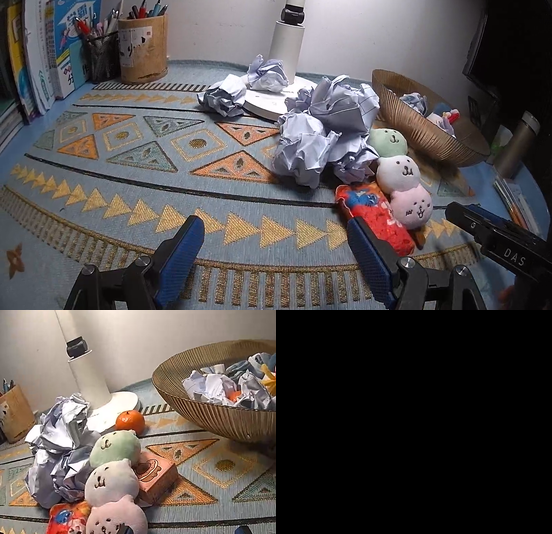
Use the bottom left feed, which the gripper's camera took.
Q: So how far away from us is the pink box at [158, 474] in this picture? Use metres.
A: Estimated at 0.179 metres.
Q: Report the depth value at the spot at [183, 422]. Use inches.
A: About 10.9 inches.
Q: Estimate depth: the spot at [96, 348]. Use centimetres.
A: 40.5 centimetres, roughly.
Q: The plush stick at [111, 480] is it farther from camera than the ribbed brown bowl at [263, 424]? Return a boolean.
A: true
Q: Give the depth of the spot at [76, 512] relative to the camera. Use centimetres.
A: It's 16.8 centimetres away.
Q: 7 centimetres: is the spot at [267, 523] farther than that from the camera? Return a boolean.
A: true
